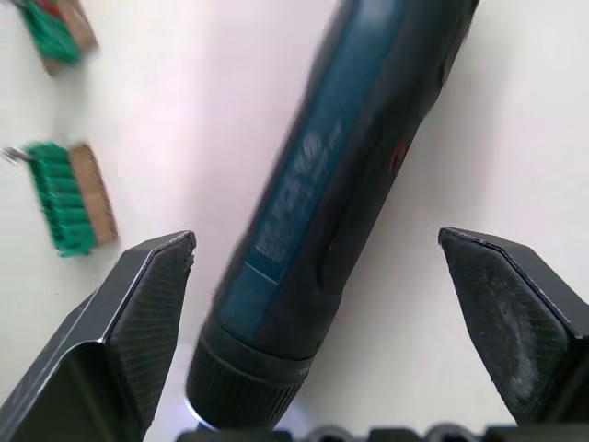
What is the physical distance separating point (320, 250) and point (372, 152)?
29mm

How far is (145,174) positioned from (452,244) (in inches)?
4.29

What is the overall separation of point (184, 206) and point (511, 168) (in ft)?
0.359

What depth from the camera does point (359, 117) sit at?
3.49 inches

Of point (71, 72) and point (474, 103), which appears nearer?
point (474, 103)

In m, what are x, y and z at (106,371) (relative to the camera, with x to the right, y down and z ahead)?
(-0.032, 0.025, 0.059)

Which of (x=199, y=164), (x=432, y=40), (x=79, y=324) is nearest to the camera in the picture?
(x=79, y=324)

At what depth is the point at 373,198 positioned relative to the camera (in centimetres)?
9.7

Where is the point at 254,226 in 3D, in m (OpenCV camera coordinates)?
(-0.011, 0.002, 0.101)

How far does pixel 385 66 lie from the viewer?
0.284ft

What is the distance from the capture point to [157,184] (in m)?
0.134

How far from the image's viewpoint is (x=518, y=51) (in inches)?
3.96

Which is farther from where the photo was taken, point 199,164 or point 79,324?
point 199,164

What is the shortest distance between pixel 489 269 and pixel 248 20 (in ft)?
0.347

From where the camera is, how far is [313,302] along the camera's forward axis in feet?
0.331

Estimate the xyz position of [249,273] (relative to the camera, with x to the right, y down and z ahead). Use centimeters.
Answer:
(-1.3, 1.5, 9.9)

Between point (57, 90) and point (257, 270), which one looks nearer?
point (257, 270)

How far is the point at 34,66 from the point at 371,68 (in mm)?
141

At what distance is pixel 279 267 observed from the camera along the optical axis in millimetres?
97

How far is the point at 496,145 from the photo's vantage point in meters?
0.107

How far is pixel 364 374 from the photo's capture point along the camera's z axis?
0.384 ft

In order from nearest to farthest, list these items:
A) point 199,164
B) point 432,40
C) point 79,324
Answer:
1. point 79,324
2. point 432,40
3. point 199,164
